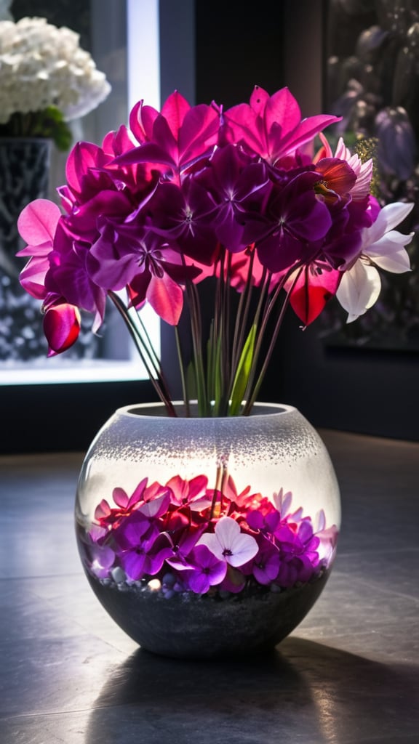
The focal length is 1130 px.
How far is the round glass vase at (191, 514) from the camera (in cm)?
115.2
